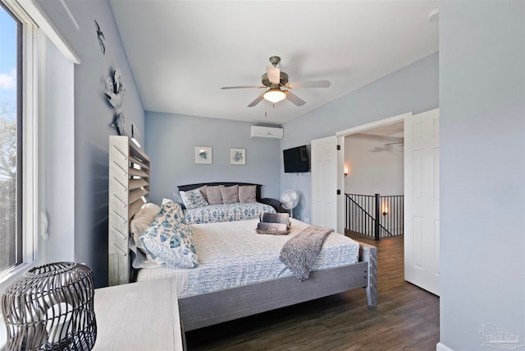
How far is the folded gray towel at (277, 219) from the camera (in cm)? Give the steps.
Edges: (260, 217), (289, 220)
Real size ≈ 36.2 cm
Size in pixels = √((289 − 260)² + (220 − 217)²) = 29 px
Focal length ≈ 230 px
Depth = focal length × real size ÷ size in pixels = 230 × 36.2 ÷ 29 = 287.1 cm
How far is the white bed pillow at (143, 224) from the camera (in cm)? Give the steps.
Edges: (154, 203), (136, 246)
Real size ≈ 36.6 cm
Size in pixels = √((154 − 136)² + (246 − 203)²) = 47 px
Depth = focal length × real size ÷ size in pixels = 230 × 36.6 ÷ 47 = 179.1 cm
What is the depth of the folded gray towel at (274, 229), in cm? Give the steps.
Edges: (256, 228), (289, 230)
Real size ≈ 38.1 cm
Size in pixels = √((289 − 256)² + (230 − 228)²) = 33 px
Depth = focal length × real size ÷ size in pixels = 230 × 38.1 ÷ 33 = 265.5 cm
